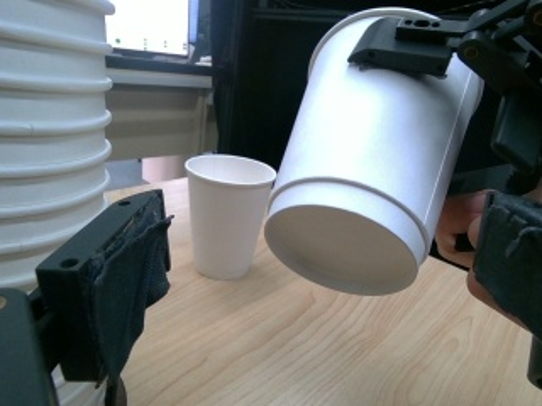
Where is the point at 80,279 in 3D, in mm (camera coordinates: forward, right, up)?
(65, -33, -13)

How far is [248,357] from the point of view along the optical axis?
283 millimetres

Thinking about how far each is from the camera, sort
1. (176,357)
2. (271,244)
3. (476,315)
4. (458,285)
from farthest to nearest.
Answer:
(458,285) > (476,315) > (176,357) > (271,244)

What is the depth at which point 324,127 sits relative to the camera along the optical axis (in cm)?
13.6

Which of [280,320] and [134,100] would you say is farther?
[134,100]

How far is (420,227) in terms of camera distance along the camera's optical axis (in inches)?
4.74

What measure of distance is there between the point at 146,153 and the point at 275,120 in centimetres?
73.0

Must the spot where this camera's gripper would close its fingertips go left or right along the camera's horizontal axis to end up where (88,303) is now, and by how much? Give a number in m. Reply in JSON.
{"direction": "left", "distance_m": 0.046}

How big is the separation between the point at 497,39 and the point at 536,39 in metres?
0.012

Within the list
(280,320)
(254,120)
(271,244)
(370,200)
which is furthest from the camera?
(254,120)

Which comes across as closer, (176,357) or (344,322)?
(176,357)

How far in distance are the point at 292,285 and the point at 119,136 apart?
5.164ft

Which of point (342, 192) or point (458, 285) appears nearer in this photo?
point (342, 192)

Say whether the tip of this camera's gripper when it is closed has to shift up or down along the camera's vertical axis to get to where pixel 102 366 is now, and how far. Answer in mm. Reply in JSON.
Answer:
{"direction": "down", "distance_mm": 29}

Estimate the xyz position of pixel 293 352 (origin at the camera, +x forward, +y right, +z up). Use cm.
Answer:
(29.4, 1.9, -12.0)

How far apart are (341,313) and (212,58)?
4.891 feet

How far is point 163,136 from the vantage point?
1901 mm

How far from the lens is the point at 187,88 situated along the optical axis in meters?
1.894

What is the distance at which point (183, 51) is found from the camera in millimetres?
2110

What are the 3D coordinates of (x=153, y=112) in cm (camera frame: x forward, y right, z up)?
(181.0, -57.1, 44.1)

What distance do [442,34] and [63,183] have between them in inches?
5.95

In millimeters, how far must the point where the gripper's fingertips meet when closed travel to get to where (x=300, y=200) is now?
13

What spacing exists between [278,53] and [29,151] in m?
1.450

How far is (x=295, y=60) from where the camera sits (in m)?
1.403

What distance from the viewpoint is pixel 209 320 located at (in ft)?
1.041

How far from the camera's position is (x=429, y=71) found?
13.6cm

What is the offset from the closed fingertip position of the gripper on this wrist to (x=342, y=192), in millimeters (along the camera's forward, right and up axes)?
(7, 9, 6)
